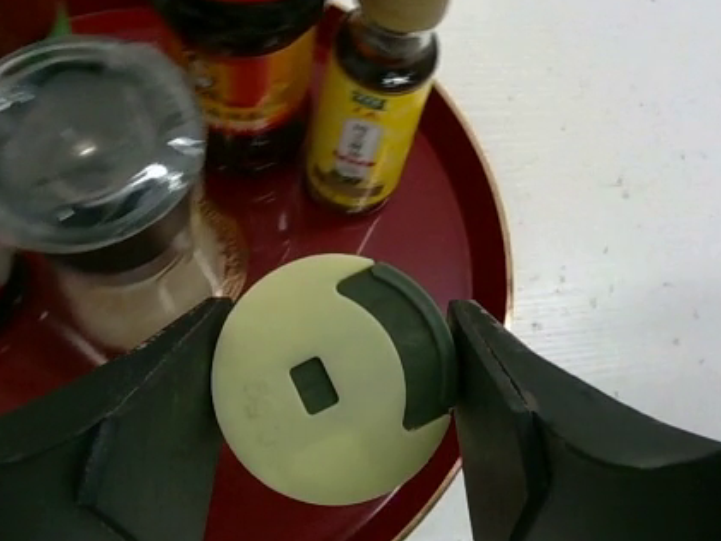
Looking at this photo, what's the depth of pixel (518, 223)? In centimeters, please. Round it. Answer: Close to 33 cm.
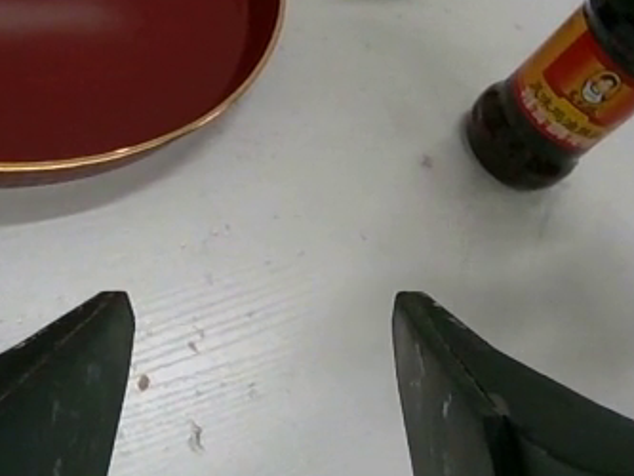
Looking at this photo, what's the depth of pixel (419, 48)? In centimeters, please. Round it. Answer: Close to 44 cm.
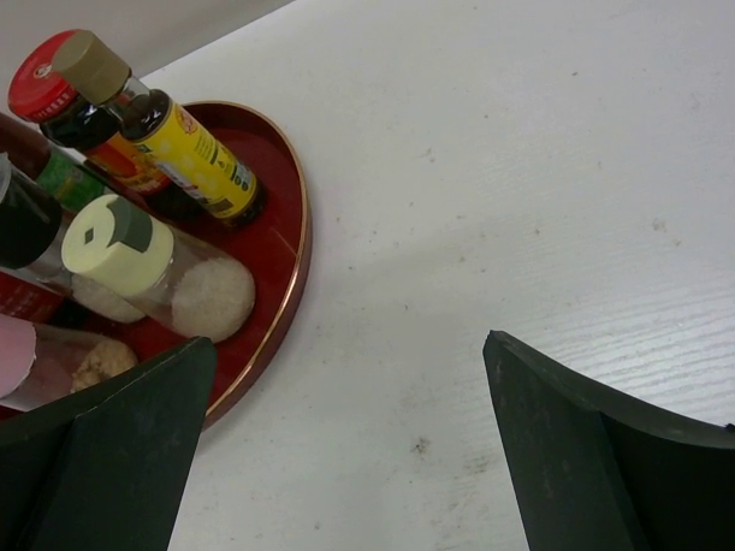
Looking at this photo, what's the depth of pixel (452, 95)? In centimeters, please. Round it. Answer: Close to 34 cm.
